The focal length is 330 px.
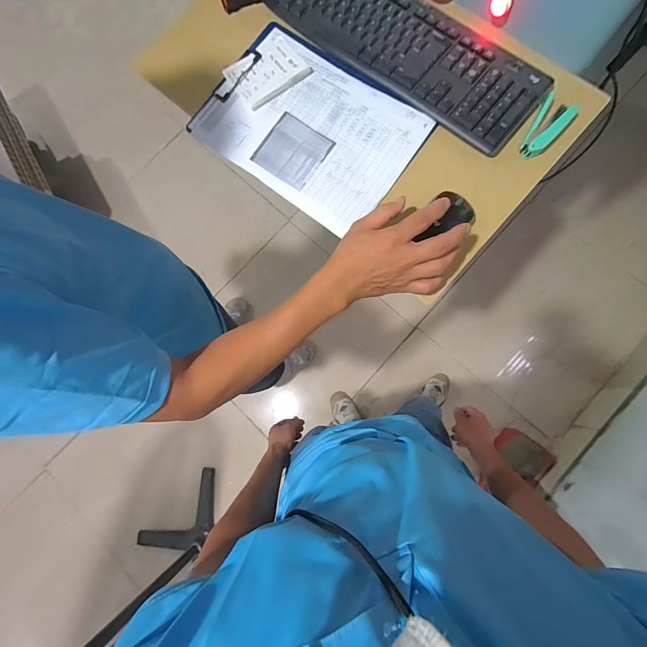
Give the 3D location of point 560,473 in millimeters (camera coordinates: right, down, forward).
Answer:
(877, 555, 1207)

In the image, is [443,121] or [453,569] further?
[443,121]

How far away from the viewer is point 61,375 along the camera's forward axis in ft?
0.879

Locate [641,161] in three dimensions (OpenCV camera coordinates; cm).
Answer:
(141.1, -71.9, 144.9)

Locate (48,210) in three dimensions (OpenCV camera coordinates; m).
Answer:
(-0.335, -0.138, 0.398)

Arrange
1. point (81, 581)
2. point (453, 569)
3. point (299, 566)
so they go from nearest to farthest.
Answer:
1. point (453, 569)
2. point (299, 566)
3. point (81, 581)

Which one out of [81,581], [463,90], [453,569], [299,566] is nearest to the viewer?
[453,569]

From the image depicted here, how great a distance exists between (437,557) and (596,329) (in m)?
1.611

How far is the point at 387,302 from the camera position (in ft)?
4.745

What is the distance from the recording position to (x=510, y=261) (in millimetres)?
1432

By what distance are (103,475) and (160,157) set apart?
160.2cm

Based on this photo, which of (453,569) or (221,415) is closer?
(453,569)

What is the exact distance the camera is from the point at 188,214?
1639mm

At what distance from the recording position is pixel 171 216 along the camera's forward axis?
5.373 ft

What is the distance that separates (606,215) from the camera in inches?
55.80

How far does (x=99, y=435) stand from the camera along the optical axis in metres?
1.517

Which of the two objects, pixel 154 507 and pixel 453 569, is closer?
pixel 453 569

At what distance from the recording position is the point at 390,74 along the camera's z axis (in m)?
0.466

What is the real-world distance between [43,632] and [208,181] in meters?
2.038

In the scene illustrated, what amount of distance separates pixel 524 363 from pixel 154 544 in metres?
1.806

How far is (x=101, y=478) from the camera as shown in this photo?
4.877 feet

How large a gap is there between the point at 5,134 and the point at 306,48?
147.9 centimetres

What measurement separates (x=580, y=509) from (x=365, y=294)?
1.154 meters
